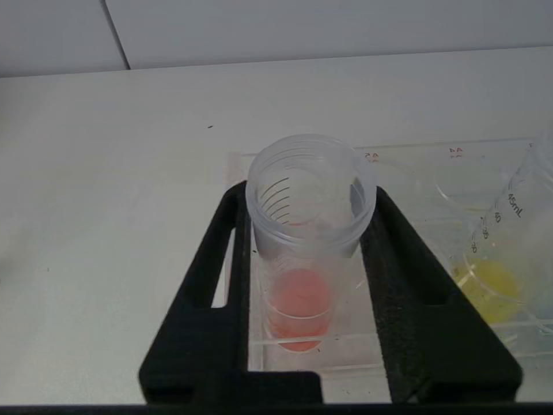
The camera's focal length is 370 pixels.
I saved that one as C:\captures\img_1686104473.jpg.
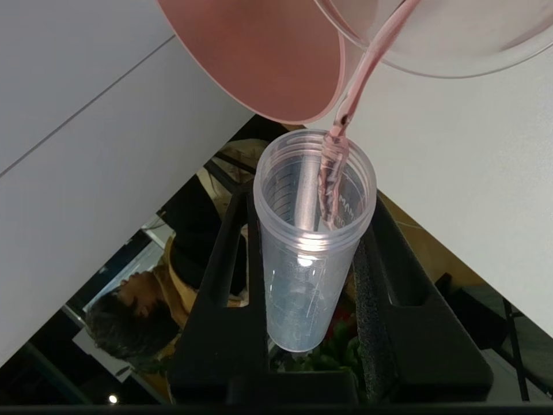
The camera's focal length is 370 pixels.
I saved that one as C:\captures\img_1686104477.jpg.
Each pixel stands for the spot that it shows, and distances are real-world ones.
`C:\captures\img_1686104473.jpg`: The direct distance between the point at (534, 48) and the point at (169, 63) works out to 326 millimeters.
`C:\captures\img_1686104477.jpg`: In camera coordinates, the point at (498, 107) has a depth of 224 millimeters.
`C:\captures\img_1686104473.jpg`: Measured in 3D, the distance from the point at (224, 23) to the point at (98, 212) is 180 millimeters.
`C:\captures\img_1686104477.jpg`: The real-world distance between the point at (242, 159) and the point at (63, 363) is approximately 2027 millimeters.
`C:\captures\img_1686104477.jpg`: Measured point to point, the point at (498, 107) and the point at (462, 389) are 211 millimeters apart.
